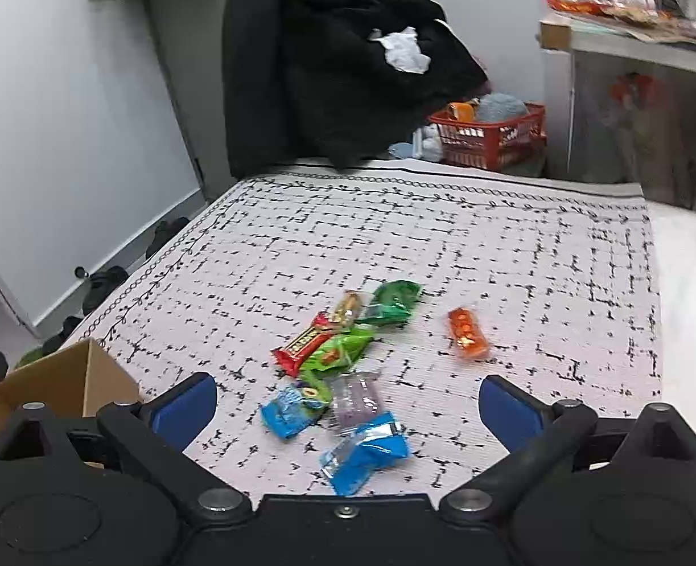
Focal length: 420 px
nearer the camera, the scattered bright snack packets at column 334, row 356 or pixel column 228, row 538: pixel column 228, row 538
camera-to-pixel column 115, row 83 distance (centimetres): 122.4
